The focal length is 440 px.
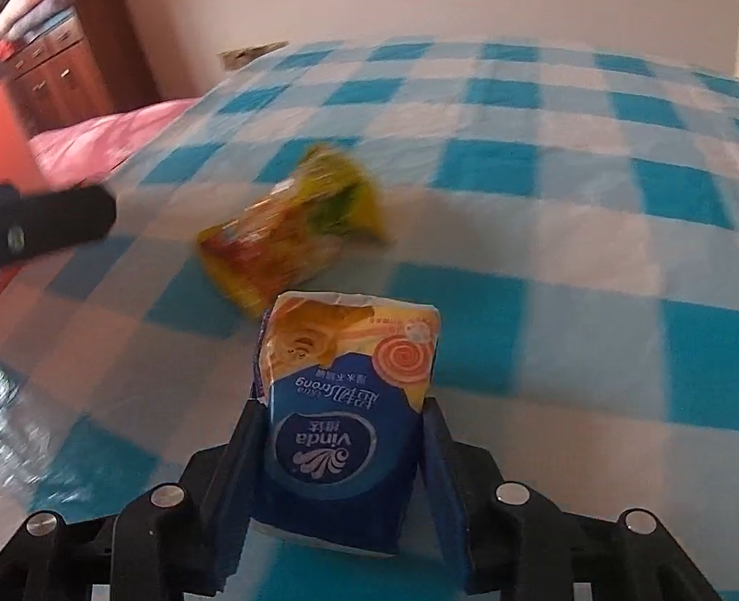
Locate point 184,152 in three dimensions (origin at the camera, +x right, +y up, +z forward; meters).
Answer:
(-0.149, 0.121, 0.320)

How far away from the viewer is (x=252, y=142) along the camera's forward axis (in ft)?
1.003

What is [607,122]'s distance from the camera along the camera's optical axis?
0.817ft

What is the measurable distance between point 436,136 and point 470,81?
103 mm

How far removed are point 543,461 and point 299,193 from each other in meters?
0.136

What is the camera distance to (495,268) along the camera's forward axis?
17.8cm

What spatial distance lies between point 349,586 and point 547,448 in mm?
73

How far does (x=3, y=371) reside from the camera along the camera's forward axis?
0.622ft

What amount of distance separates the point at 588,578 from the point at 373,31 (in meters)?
1.616

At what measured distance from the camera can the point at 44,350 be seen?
0.194m

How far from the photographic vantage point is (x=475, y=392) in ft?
0.468

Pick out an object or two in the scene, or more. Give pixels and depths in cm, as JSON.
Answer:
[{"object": "blue-and-orange plastic tissue packet", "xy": [343, 401], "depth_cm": 11.1}, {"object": "blue-checked tablecloth", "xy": [664, 258], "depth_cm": 16.5}, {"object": "crumpled yellow snack wrapper", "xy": [297, 223], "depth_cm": 17.7}]

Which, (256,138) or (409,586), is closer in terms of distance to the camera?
(409,586)

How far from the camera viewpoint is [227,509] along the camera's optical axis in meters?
0.075

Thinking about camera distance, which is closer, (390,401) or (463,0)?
(390,401)

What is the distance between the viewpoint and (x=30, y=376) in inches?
7.21

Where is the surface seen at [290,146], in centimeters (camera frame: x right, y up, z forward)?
(-5.3, 10.6, 28.6)
